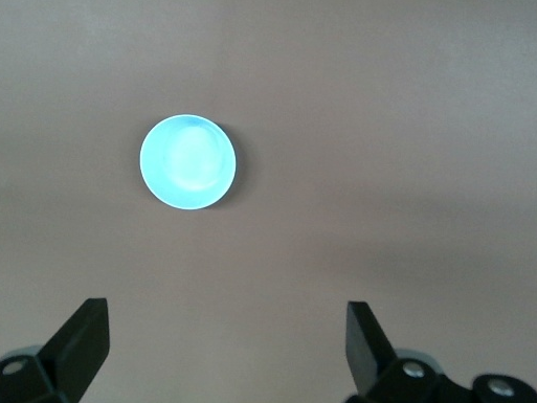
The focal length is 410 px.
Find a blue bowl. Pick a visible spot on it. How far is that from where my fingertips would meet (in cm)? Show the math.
Where the fingertips would meet: at (231, 310), depth ≈ 16.4 cm
Blue bowl: at (186, 158), depth ≈ 53.9 cm
Ahead = object depth − fingertip depth = 53.9 − 16.4 = 37.5 cm
Right of the fingertips ≈ -8.4 cm
Down from the fingertips ≈ -6.5 cm
Total distance = √(ahead² + right² + down²) = √(37.5² + (-8.4)² + (-6.5)²) = 39.0 cm
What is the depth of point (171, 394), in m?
0.607
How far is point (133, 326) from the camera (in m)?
0.591
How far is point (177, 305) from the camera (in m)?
0.582
